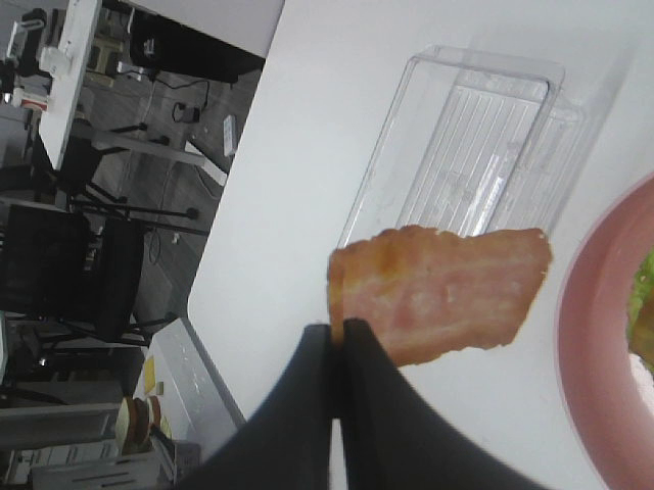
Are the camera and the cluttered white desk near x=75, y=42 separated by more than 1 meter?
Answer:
Yes.
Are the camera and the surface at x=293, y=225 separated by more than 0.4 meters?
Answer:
Yes.
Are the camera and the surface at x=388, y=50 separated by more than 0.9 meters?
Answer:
No.
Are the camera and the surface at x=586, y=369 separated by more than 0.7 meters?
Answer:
No.
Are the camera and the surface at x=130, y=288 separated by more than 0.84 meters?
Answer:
Yes.
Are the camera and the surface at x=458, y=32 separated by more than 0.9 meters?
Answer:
No.
